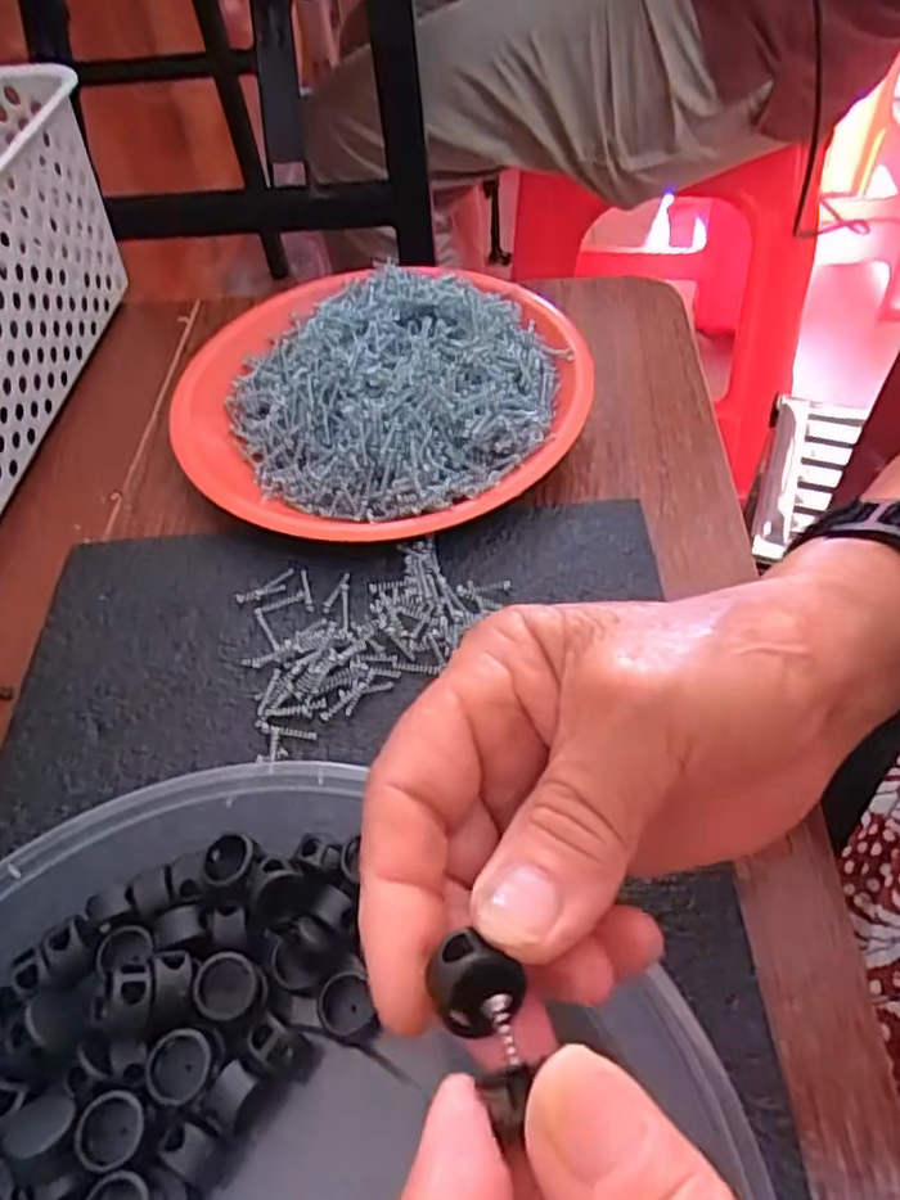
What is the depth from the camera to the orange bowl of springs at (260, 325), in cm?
36.0
